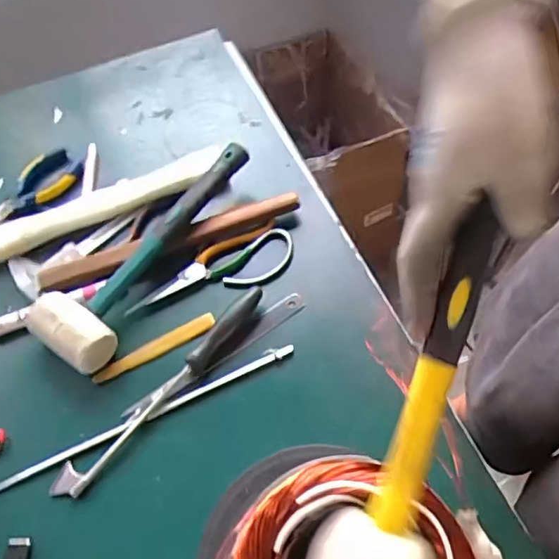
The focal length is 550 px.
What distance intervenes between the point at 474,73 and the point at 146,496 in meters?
0.423

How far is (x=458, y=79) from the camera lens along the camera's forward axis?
0.851 ft

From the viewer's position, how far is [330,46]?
129.6 cm

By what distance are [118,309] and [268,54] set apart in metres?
0.877

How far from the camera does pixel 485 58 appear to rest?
0.256m

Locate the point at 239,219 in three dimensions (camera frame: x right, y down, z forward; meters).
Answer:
(-0.042, -0.063, 0.611)

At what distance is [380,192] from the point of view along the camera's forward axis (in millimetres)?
1272

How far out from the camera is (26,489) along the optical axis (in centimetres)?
50.0

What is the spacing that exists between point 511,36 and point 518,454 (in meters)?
0.558

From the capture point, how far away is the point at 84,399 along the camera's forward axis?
0.544 m

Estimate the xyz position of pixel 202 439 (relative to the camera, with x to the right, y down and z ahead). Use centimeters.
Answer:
(-7.3, 15.1, 51.6)

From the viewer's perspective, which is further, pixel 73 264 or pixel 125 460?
pixel 73 264

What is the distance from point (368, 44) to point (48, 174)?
1.076 m

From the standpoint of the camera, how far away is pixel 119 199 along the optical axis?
0.643 meters

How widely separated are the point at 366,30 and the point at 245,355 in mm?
1184

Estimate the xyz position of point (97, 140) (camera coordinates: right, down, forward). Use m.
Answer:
(-0.224, -0.170, 0.732)

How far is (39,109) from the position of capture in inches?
29.39

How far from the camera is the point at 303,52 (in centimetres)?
127.3

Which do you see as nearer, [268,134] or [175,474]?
[175,474]

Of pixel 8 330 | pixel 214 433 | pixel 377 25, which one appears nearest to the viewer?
pixel 214 433

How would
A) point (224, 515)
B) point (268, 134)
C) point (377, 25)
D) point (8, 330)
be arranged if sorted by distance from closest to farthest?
point (224, 515), point (8, 330), point (268, 134), point (377, 25)

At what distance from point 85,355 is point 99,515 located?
0.144 m

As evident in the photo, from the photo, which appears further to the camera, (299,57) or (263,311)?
(299,57)
